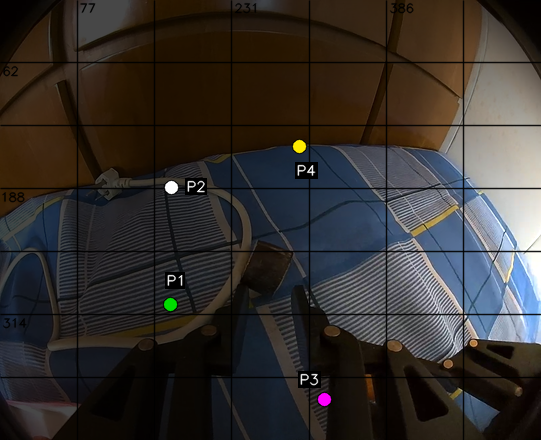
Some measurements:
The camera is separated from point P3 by 9.5cm.
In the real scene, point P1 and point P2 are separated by 10.3cm, point to point.
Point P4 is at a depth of 22.6cm.
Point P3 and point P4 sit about 24.3cm from each other.
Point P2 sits 16.7cm from the camera.
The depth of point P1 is 11.4cm.
